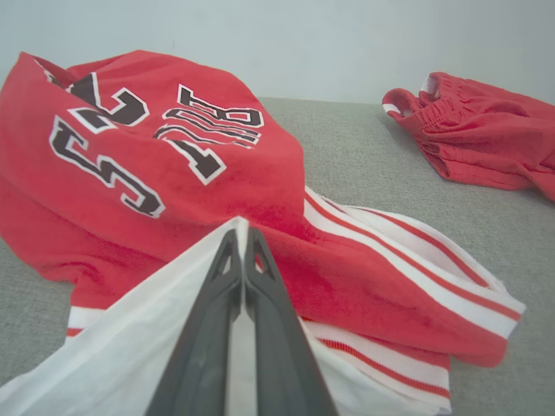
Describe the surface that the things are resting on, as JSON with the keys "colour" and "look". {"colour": "grey", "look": "flat and finely speckled"}
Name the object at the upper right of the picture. It is a crumpled piece of red clothing with a bit of white trim.
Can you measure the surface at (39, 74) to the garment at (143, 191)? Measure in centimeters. 9.2cm.
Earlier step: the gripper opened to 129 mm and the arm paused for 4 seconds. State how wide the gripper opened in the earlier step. 129 mm
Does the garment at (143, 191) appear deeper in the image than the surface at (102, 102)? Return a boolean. False
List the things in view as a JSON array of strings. ["red garment with black and white lettering and striped trim", "crumpled red garment", "white cloth", "dark gripper fingers", "grey surface", "pale wall"]
